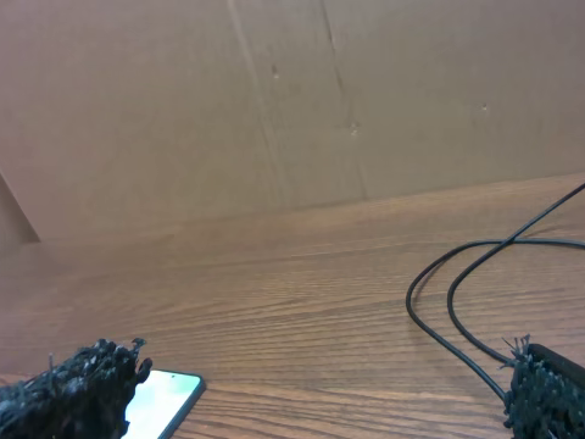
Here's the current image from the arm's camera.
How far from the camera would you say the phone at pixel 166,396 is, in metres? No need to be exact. 0.37 m from the camera.
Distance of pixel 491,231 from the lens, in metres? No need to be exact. Around 0.45 m.
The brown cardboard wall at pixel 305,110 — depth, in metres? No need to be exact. Maybe 0.62 m.
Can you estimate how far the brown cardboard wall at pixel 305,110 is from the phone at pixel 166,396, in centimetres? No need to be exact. Close to 43 cm.
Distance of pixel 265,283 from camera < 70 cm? Yep
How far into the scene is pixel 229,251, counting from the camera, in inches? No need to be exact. Close to 25 in.
